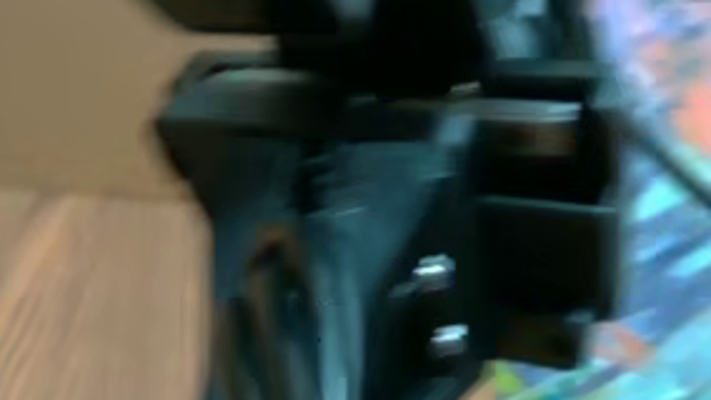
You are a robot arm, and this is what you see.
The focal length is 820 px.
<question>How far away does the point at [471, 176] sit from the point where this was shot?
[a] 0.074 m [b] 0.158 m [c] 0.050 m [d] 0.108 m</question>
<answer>b</answer>
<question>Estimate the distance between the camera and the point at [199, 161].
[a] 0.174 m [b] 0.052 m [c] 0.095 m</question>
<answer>a</answer>
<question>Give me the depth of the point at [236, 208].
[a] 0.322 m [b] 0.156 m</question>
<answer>b</answer>
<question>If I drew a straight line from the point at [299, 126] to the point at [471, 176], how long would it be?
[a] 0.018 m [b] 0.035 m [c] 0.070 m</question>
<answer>b</answer>
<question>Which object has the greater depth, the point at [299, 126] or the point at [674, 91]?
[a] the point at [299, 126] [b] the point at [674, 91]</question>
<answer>b</answer>
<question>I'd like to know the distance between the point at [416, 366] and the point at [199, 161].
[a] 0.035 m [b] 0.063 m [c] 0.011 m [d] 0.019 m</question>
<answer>b</answer>
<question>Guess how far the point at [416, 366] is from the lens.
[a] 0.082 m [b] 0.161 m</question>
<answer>b</answer>
